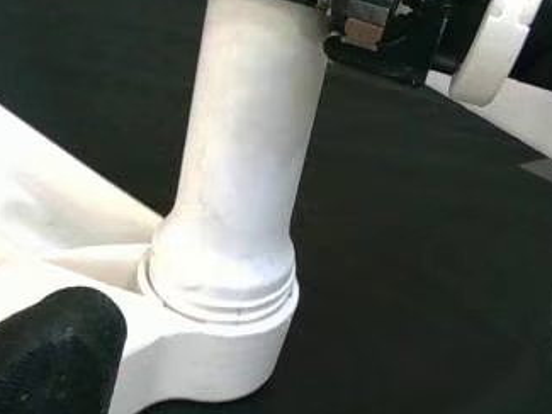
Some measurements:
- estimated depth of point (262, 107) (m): 0.216
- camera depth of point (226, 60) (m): 0.208
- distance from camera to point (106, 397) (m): 0.089
